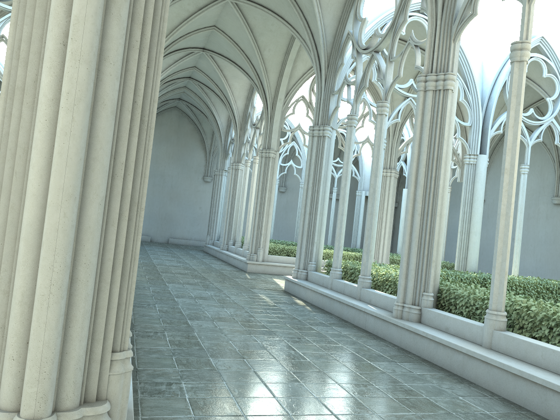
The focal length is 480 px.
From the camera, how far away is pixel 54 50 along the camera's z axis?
2135 millimetres

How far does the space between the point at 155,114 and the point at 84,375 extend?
1.30 metres

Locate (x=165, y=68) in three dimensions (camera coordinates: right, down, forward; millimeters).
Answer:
(-4376, -5425, 18613)

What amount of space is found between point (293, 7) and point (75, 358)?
11085mm

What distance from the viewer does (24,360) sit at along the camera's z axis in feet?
6.86

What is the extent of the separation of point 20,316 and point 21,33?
4.23 feet

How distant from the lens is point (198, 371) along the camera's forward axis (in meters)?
4.79

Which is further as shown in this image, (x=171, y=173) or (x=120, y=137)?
(x=171, y=173)

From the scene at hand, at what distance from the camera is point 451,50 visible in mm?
7282

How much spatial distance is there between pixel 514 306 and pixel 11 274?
5611 mm

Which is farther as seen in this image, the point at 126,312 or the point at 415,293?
the point at 415,293

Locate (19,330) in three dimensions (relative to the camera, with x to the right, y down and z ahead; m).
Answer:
(-1.12, 0.52, 2.09)

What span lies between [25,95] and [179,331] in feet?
15.5

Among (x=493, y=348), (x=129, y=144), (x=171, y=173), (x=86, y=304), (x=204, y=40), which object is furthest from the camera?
(x=171, y=173)

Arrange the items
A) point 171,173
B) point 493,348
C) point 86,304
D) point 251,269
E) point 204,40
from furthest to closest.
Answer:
point 171,173
point 204,40
point 251,269
point 493,348
point 86,304

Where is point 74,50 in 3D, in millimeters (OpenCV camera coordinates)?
(-882, -685, 2078)

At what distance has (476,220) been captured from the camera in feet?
42.4

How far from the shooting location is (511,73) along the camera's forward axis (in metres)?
5.92

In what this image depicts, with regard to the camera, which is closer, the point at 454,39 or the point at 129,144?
the point at 129,144

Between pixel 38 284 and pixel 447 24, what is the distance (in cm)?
712

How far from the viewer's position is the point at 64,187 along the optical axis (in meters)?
2.06

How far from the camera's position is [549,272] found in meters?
20.1

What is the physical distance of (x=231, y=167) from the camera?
67.4ft
